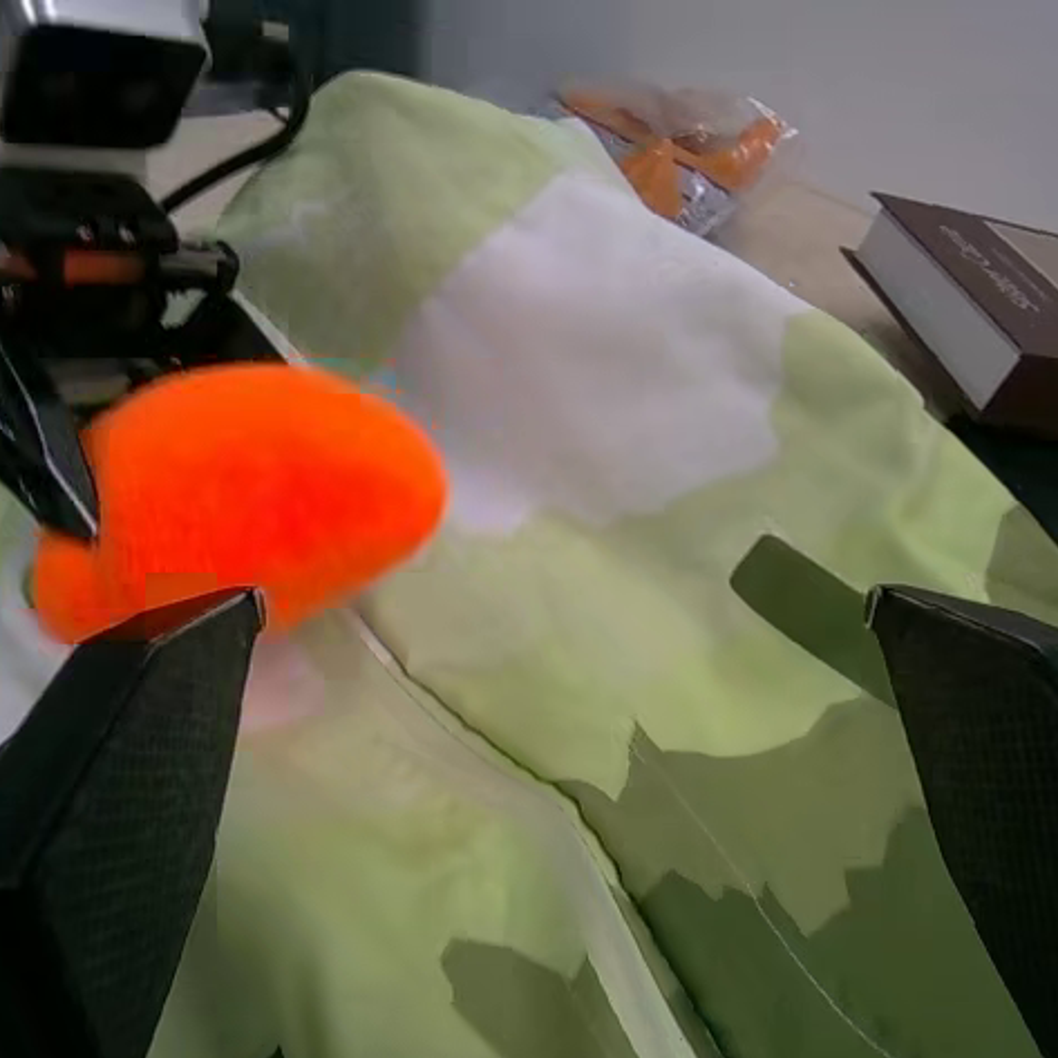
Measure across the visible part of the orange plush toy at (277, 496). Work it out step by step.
Real span ≈ 7.0 cm
Edge pixels: (102, 505), (446, 489)
Apparent span = √((446 − 102)² + (505 − 489)²) = 344 px
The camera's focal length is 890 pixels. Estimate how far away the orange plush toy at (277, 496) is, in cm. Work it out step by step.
Distance from the camera = focal length × real span / apparent span = 890 × 7.0 / 344 = 18.1 cm
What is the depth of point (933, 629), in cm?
9.1
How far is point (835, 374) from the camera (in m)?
0.268
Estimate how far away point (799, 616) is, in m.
0.268
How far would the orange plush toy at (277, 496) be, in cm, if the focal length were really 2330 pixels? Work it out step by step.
Distance from the camera = focal length × real span / apparent span = 2330 × 7.0 / 344 = 47.4 cm
